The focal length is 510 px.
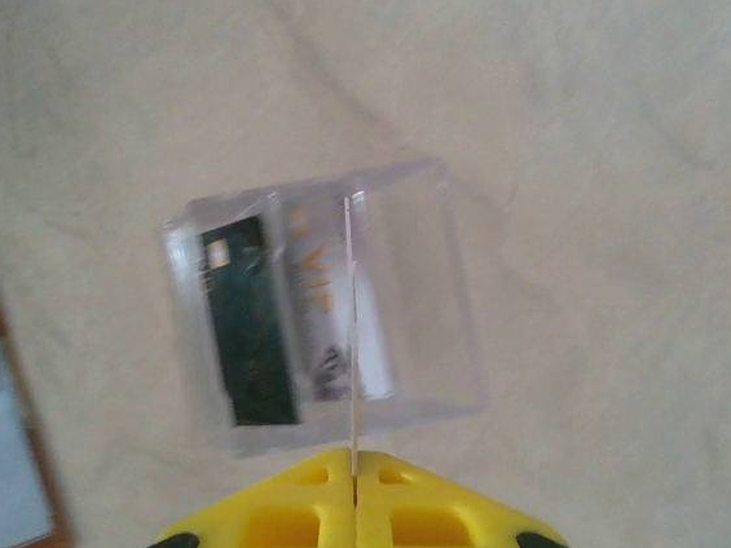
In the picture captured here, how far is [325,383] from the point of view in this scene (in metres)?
0.214

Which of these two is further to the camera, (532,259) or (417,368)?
(532,259)

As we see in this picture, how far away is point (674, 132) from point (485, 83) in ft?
0.410

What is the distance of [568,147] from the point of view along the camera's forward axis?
29.4 cm

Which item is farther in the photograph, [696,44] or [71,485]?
[696,44]

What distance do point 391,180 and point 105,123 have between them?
14.1 cm

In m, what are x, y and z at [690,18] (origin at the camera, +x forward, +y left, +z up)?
(0.323, -0.200, 0.157)

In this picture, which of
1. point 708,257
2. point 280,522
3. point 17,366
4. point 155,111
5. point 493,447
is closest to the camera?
point 280,522

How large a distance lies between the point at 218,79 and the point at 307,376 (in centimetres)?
15.2

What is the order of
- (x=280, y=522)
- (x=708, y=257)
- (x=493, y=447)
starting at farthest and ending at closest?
1. (x=708, y=257)
2. (x=493, y=447)
3. (x=280, y=522)

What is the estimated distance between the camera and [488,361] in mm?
271

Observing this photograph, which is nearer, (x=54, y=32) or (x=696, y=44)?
(x=54, y=32)

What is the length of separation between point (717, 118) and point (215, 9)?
0.302 metres

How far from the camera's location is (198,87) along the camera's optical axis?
246 mm

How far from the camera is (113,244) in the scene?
0.231 m

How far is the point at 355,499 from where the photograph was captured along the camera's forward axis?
0.071 meters

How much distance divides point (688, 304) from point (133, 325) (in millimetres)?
308

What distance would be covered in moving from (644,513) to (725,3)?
316 mm

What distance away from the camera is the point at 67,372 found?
0.221 metres

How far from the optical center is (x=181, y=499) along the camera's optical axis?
0.748 feet

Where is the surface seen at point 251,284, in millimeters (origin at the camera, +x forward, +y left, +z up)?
(206, 47, -5)

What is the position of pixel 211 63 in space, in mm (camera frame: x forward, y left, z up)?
(249, 76, 103)

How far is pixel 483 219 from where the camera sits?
277 mm
